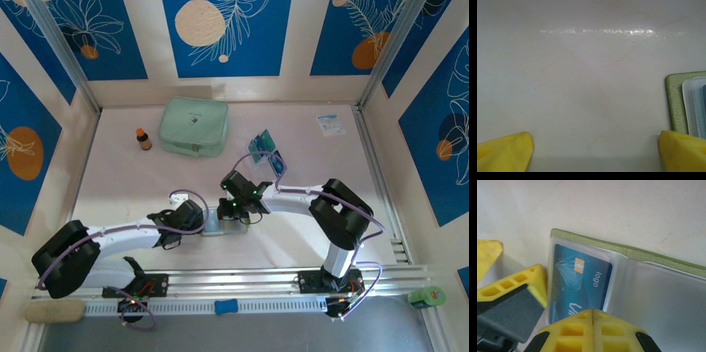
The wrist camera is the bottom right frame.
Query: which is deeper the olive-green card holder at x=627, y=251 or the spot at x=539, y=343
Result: olive-green card holder at x=627, y=251
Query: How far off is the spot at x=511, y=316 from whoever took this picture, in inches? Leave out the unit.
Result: 4.0
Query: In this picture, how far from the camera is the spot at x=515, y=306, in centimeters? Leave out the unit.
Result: 10.3
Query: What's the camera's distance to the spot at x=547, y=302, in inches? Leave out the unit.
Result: 5.6
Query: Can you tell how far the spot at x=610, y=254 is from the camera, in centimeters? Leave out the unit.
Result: 9.6
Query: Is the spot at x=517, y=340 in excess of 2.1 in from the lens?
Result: Yes
